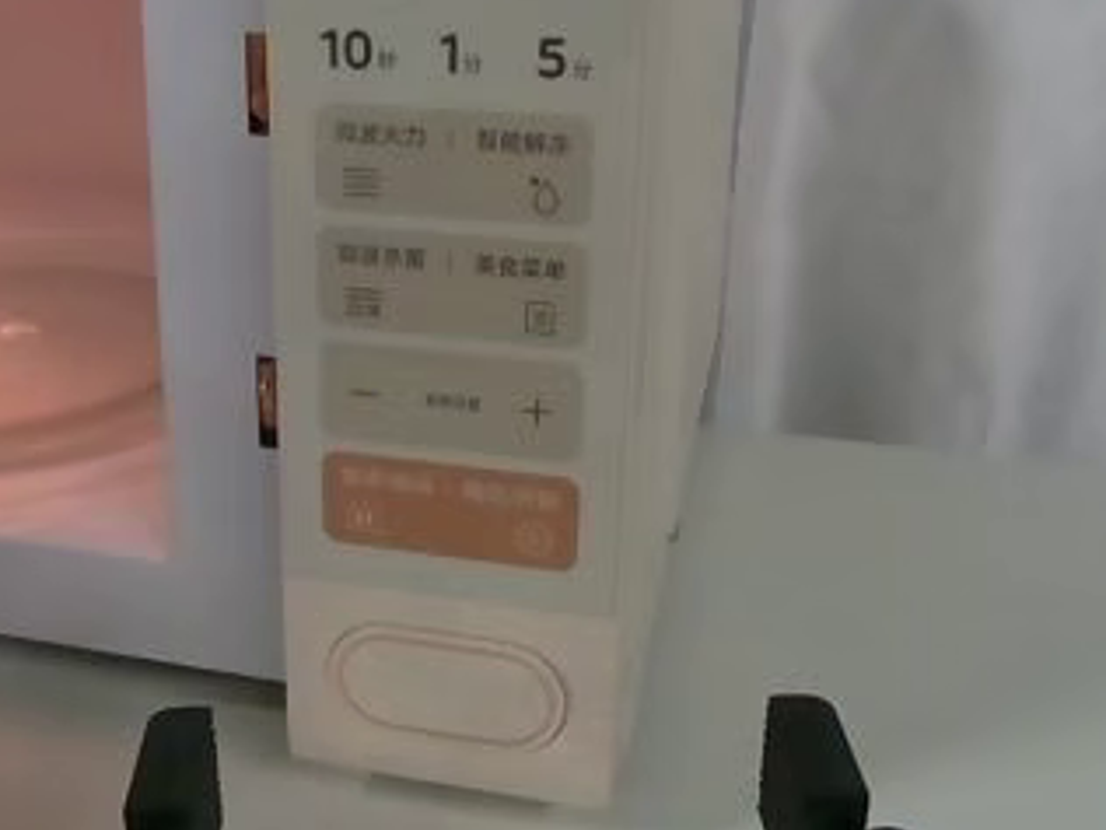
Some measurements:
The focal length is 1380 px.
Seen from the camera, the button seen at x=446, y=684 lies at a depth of 32.9 cm.
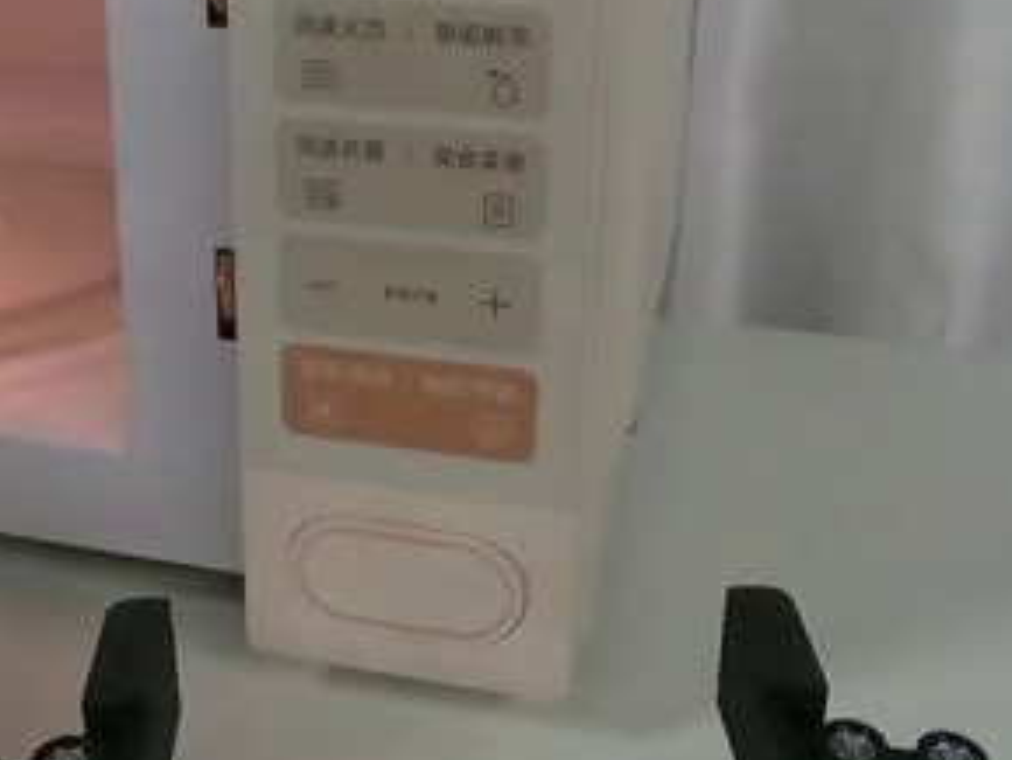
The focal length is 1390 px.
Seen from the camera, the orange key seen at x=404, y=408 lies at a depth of 31.5 cm.
